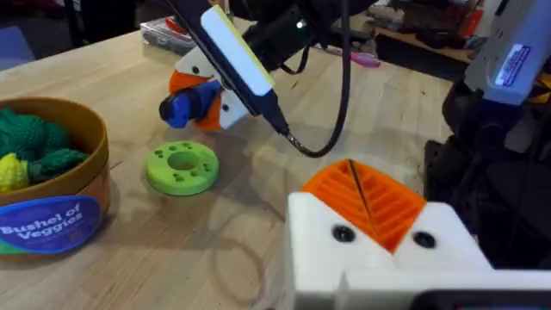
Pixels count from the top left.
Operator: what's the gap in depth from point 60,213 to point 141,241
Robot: 2.5 in.
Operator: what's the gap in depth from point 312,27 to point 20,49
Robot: 39.5 in.
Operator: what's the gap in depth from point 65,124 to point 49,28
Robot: 95.3 in.
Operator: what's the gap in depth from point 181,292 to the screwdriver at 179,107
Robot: 5.1 in.
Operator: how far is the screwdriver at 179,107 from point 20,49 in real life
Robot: 56.3 in.
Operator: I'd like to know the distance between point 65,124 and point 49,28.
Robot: 125.2 in.
